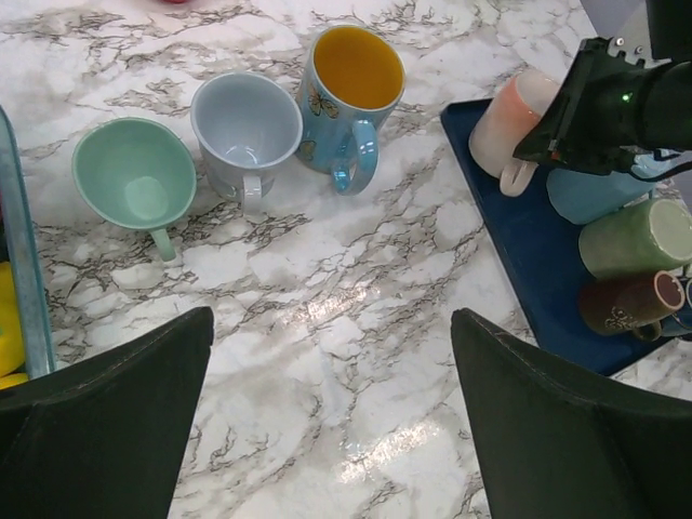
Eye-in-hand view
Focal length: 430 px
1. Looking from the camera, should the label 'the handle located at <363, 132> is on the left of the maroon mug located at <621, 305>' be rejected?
No
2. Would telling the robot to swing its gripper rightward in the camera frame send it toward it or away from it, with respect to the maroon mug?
Toward it
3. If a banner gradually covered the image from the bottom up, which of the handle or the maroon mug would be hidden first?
The maroon mug
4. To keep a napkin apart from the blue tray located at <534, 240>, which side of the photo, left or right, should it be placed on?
Left
